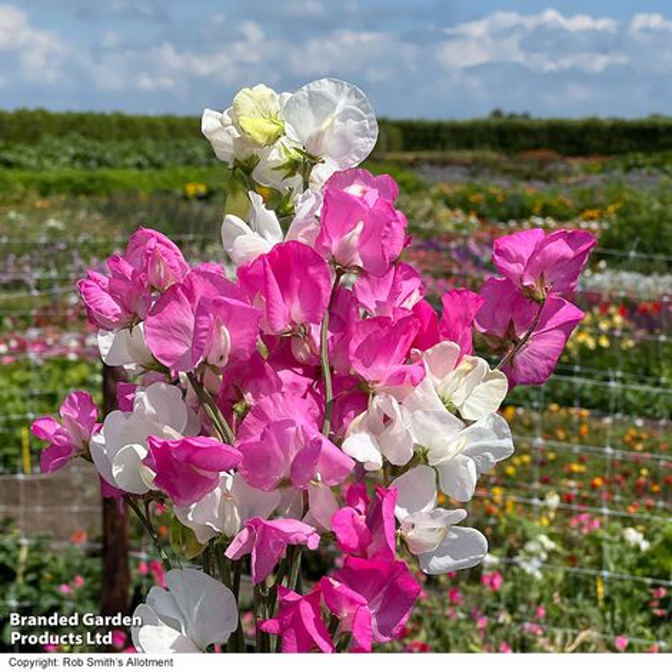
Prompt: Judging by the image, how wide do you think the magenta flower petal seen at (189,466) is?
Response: About 3.7 cm across.

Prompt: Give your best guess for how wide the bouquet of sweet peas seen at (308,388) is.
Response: I'd estimate 25.5 cm.

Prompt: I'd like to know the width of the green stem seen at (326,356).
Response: Probably around 0.3 cm.

